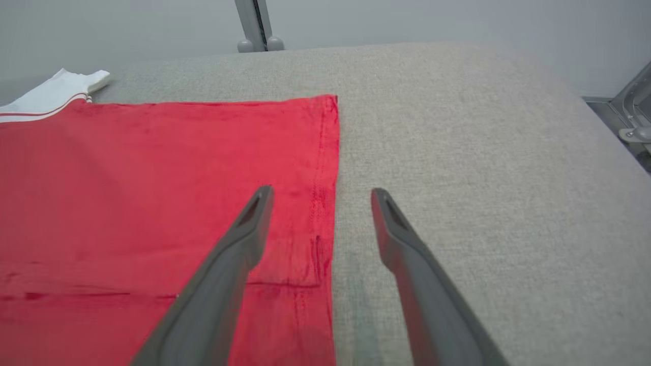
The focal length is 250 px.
<question>How far off is the garment seen at (152,177) from whoever took this picture? I need it in cm.</question>
<answer>approx. 20 cm</answer>
<question>Looking at this photo, what's the depth of point (307,310)? I need it in cm.</question>
<answer>approx. 15 cm</answer>
<question>What is the direct line distance between the garment seen at (152,177) and point (534,269)? I need it in cm.</question>
<answer>approx. 29 cm</answer>
